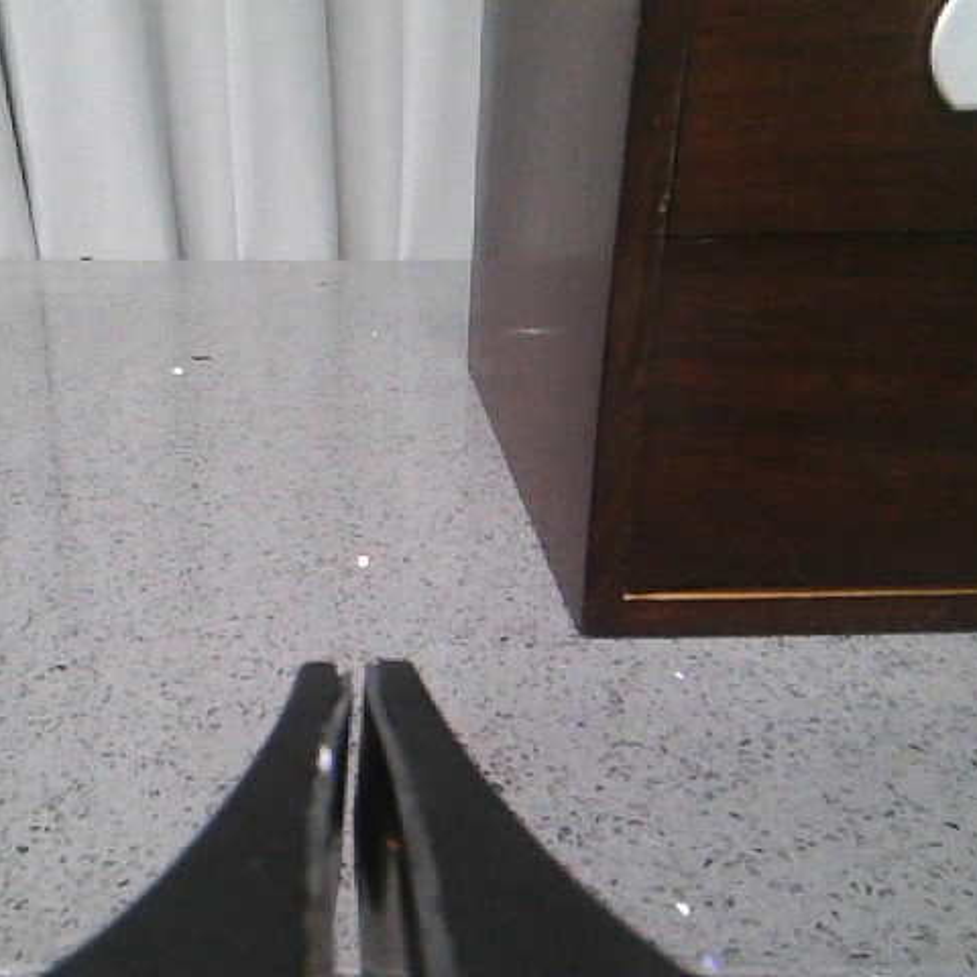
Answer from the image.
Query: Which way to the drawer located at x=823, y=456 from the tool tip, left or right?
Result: Pretty sure it's right.
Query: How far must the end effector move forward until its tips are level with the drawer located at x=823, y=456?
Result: 0.153 meters along the approach axis.
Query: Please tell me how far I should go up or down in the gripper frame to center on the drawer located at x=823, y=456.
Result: The gripper should go 0.025 meters down.
